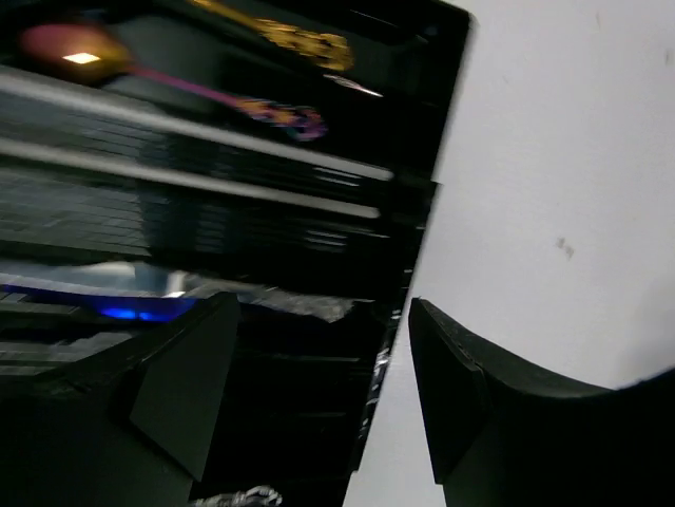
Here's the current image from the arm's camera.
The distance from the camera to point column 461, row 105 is 27.9 cm.
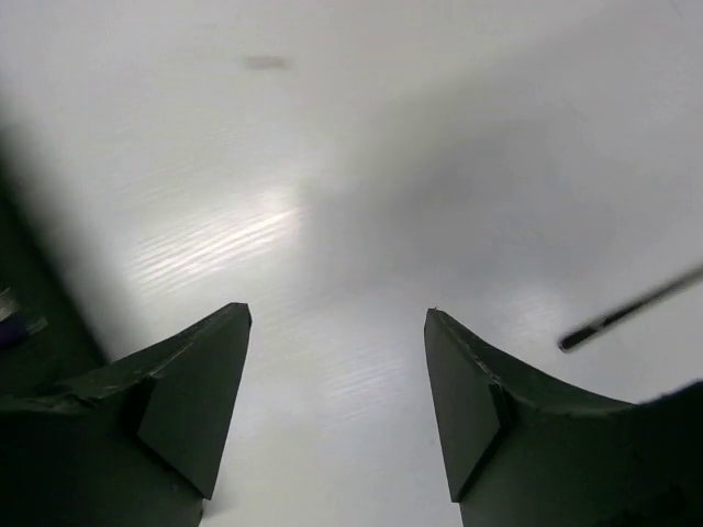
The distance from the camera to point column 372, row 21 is 25.6 cm.
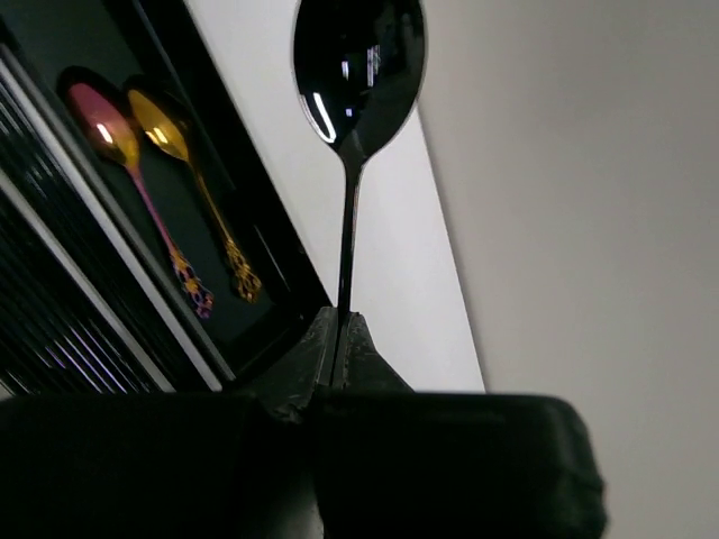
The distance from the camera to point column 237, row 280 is 31.5 cm.
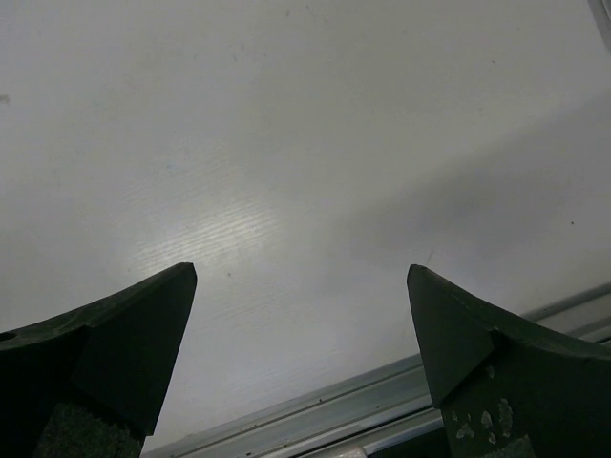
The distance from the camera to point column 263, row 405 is 36.5 cm.
